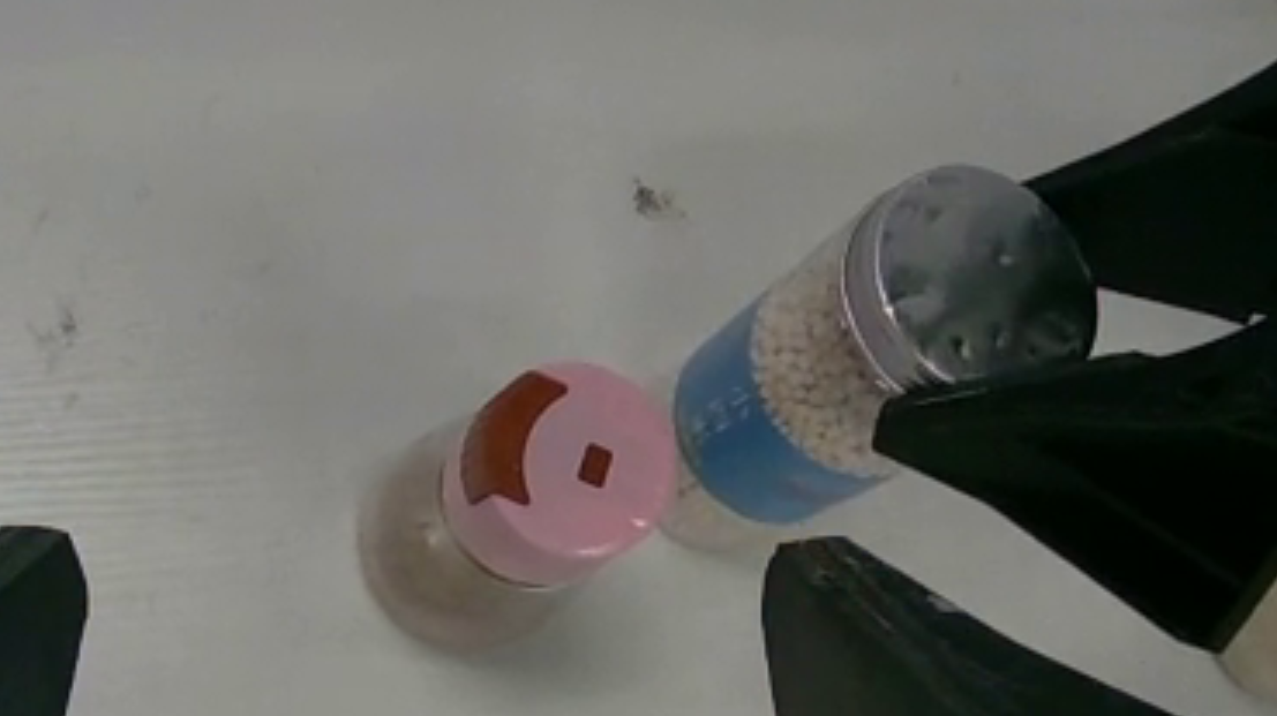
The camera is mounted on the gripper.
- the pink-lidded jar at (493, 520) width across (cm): 4.8
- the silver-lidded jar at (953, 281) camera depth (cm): 28.9
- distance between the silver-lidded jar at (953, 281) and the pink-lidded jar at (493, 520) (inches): 4.4
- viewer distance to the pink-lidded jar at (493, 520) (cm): 29.9
